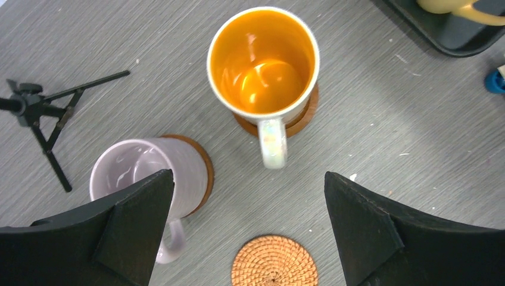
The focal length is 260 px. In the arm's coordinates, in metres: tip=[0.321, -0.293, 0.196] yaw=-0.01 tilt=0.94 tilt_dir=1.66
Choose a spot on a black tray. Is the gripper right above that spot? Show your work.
Black tray: pixel (460, 37)
Going straight down, the gripper lands at: (268, 167)
Offset right in the image ≈ 0.222 m
Offset up in the image ≈ 0.153 m
Image right, in the arm's axes = (cos(yaw), sin(yaw)) = (cos(-0.01), sin(-0.01)) = (1.000, -0.010)
Image up, in the arm's axes = (-sin(yaw), cos(yaw)) = (0.010, 1.000)
Move = offset right × image right + offset up × image up = 0.222 × (1.000, -0.010) + 0.153 × (0.010, 1.000) = (0.224, 0.151) m
Target = tip + move = (0.321, -0.293) + (0.224, 0.151) = (0.545, -0.142) m
Distance to move = √(0.224² + 0.151²) = 0.270 m
Lined up (within 0.02 m)? 0.270 ≥ 0.02, so no
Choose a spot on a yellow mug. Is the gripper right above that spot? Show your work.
Yellow mug: pixel (264, 50)
Going straight down, the gripper lands at: (268, 167)
Offset right in the image ≈ 0.000 m
Offset up in the image ≈ 0.123 m
Image right, in the arm's axes = (cos(yaw), sin(yaw)) = (cos(-0.01), sin(-0.01)) = (1.000, -0.010)
Image up, in the arm's axes = (-sin(yaw), cos(yaw)) = (0.010, 1.000)
Move = offset right × image right + offset up × image up = 0.000 × (1.000, -0.010) + 0.123 × (0.010, 1.000) = (0.001, 0.123) m
Target = tip + move = (0.321, -0.293) + (0.001, 0.123) = (0.322, -0.170) m
Distance to move = √(0.001² + 0.123²) = 0.123 m
Lined up (within 0.02 m)? 0.123 ≥ 0.02, so no
